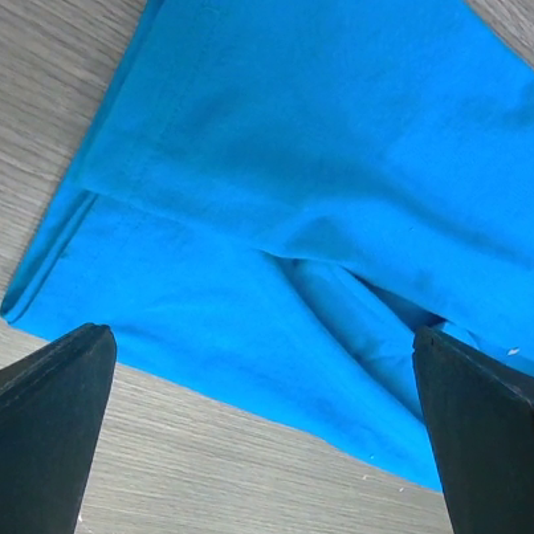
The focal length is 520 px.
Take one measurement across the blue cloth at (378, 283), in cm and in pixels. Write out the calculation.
Real size ≈ 20.8 cm
Edge pixels: (319, 436), (480, 22)
Size in pixels = √((480 - 319)² + (436 - 22)²) = 444 px
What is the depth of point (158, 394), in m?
0.25
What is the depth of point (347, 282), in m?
0.23
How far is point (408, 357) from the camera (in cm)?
26.7
